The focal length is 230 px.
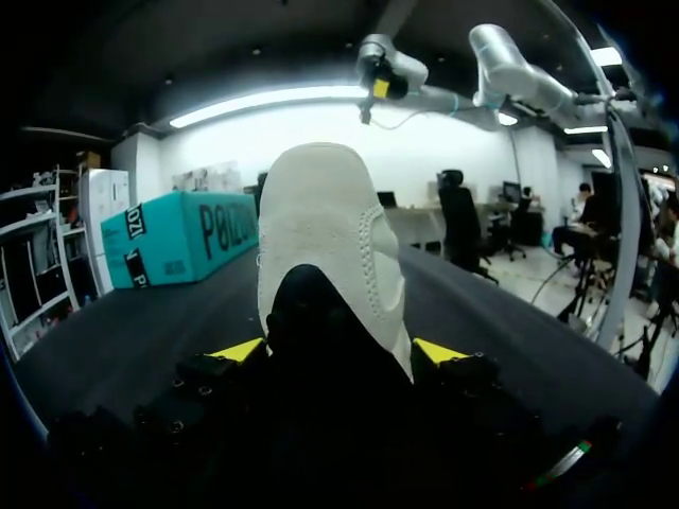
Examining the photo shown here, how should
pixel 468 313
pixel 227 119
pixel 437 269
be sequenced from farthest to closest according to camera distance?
pixel 227 119, pixel 437 269, pixel 468 313

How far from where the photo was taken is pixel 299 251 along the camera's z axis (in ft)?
0.260

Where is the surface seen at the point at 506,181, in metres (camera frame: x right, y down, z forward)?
(3.232, -1.521, 3.281)

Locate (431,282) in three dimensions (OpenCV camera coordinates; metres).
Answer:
(0.106, 0.026, 0.245)

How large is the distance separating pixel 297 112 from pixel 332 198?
3.495 meters

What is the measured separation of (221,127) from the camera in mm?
2679

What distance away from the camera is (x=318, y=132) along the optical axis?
285.4cm

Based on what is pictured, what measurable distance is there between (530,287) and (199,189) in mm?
4460

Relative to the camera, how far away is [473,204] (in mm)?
1630

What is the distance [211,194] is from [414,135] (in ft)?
11.412

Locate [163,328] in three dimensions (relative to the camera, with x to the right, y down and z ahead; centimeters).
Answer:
(-18.7, 7.2, 17.6)

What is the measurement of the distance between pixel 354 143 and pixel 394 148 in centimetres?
60.0

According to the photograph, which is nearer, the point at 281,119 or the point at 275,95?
the point at 275,95

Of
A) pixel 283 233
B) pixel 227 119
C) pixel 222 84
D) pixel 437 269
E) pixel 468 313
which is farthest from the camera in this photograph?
pixel 227 119

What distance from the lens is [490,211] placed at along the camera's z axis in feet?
9.658

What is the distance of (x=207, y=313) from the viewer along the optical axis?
0.693 ft

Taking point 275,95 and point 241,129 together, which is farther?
point 241,129

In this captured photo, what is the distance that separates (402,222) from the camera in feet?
10.597

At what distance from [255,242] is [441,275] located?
1.821 ft

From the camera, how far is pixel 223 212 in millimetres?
443

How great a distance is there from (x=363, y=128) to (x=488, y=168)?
2.432 metres

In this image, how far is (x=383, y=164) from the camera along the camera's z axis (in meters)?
3.042

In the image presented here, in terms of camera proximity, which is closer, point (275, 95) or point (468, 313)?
point (468, 313)
